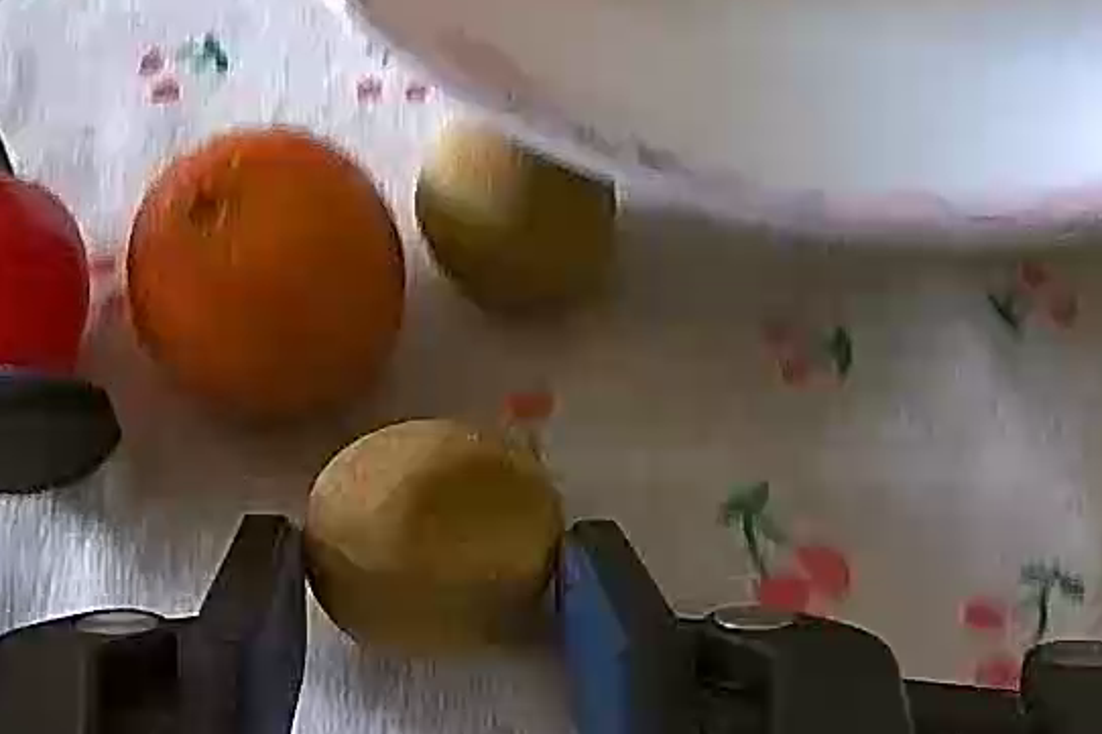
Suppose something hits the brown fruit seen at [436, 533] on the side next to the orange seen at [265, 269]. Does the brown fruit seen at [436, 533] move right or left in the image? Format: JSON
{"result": "right"}
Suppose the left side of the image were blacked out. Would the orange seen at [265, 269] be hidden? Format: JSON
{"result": "yes"}
